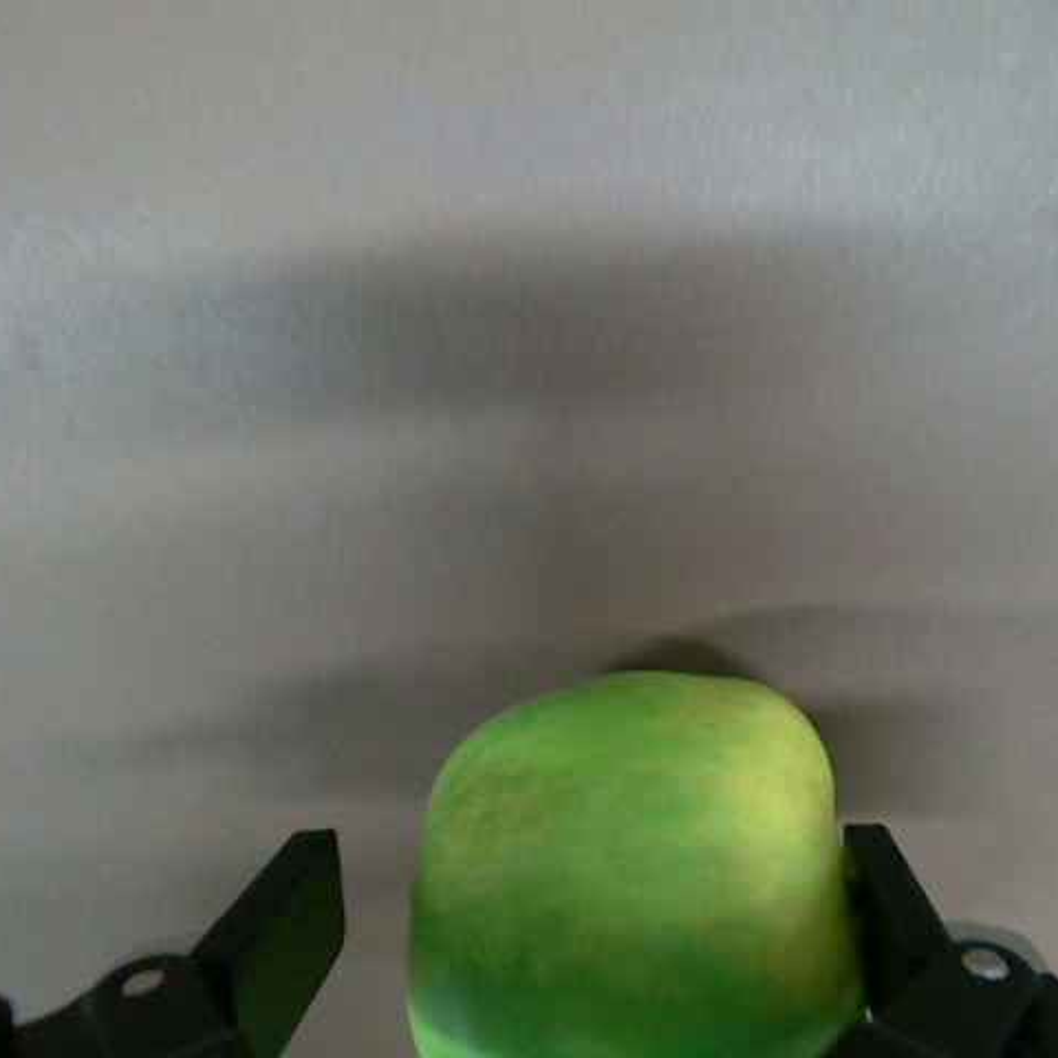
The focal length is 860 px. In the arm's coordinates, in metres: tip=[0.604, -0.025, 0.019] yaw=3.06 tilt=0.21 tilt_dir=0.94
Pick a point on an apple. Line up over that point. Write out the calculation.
Apple: pixel (631, 893)
Spot straight below the gripper: (609, 775)
Gap right in the image ≈ 0.012 m
Gap up in the image ≈ 0.021 m (measured parallel to the ground, though from here the point appears below the landing spot)
Image right, in the arm's axes = (cos(yaw), sin(yaw)) = (cos(3.06), sin(3.06)) = (-0.997, 0.082)
Image up, in the arm's axes = (-sin(yaw), cos(yaw)) = (-0.082, -0.997)
Move = gap right · image right + gap up · image up = 0.012 · (-0.997, 0.082) + 0.021 · (-0.082, -0.997) = (-0.014, -0.020) m
New position = tip + move = (0.604, -0.025) + (-0.014, -0.020) = (0.590, -0.045) m
Distance to move = √((-0.014)² + (-0.020)²) = 0.024 m
Lined up before the move (within 0.02 m)? 0.024 ≥ 0.02, so no
